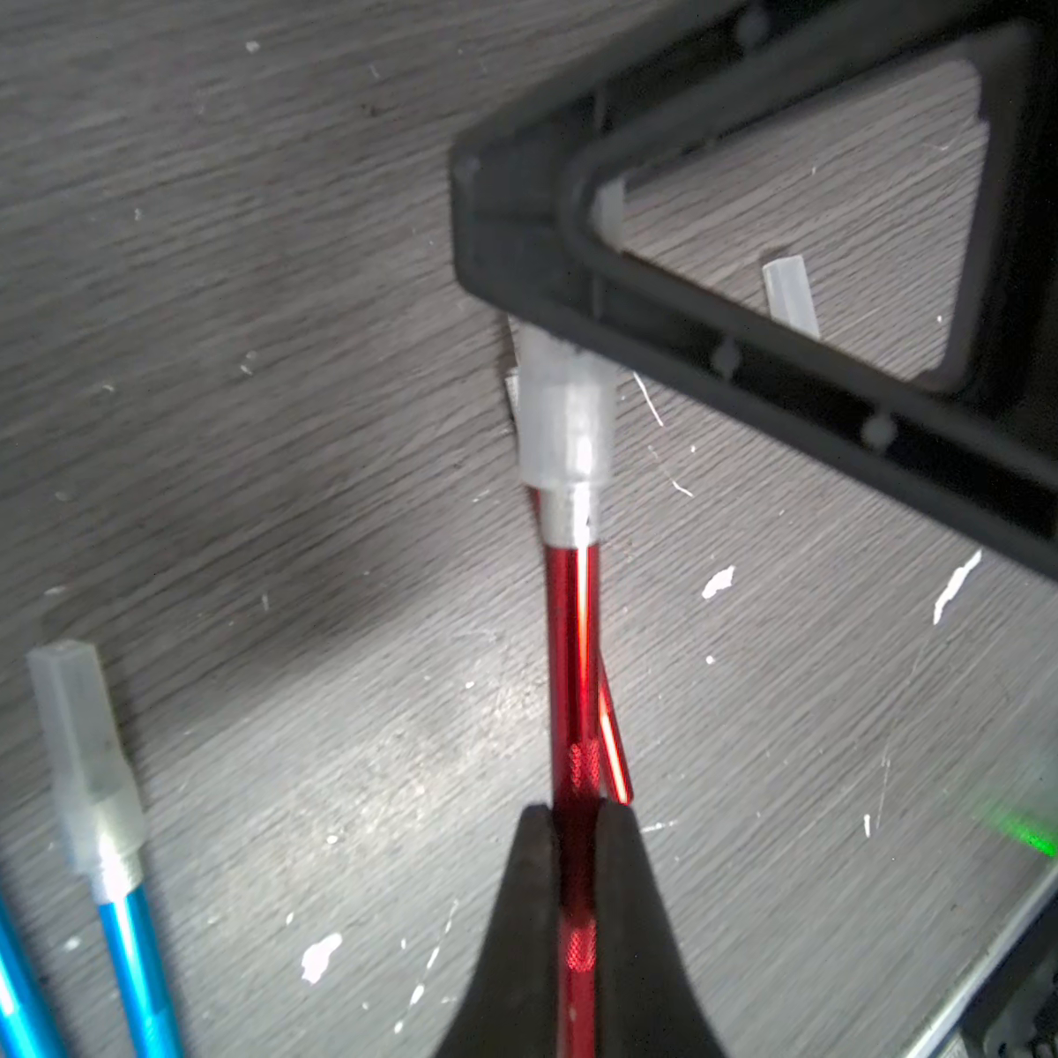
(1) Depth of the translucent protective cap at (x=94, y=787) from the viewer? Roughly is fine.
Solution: Approximately 11 centimeters.
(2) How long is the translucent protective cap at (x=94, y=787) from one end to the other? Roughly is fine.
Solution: around 4 centimeters
